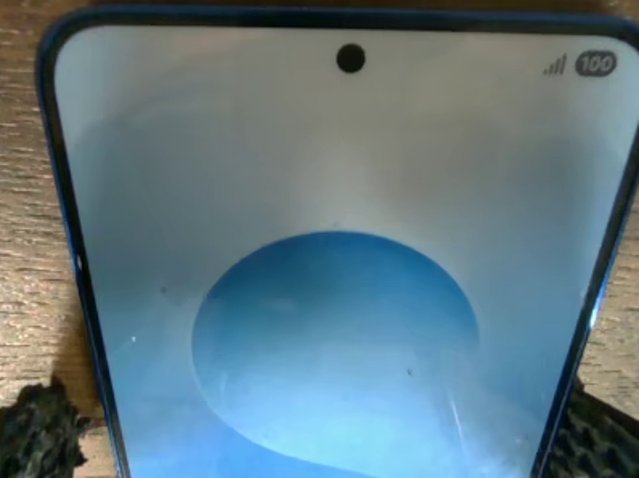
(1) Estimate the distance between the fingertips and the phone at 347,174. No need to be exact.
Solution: 2in
